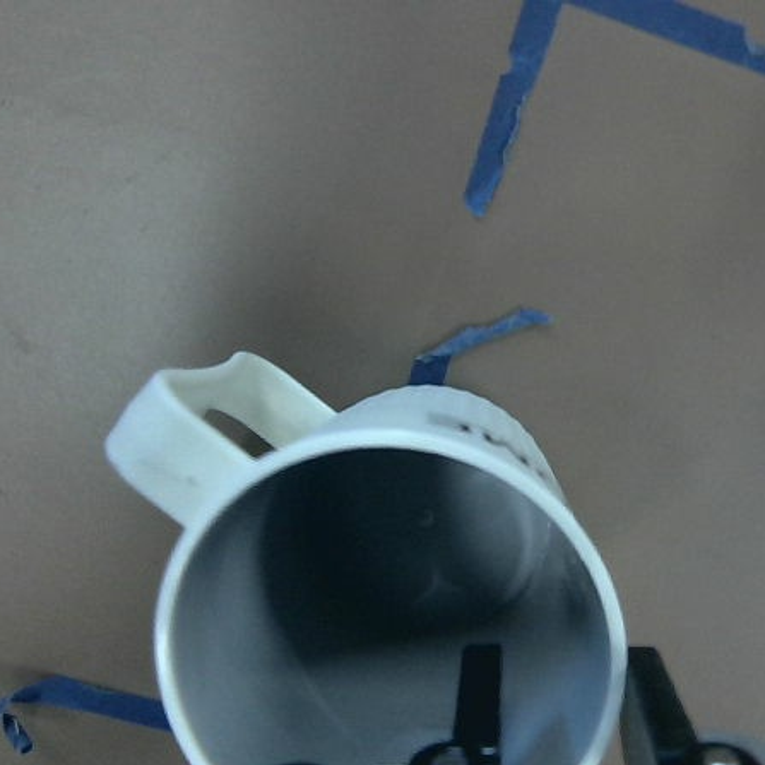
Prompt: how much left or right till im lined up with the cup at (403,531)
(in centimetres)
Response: 4.0 left

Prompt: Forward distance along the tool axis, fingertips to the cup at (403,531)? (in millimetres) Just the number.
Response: 75

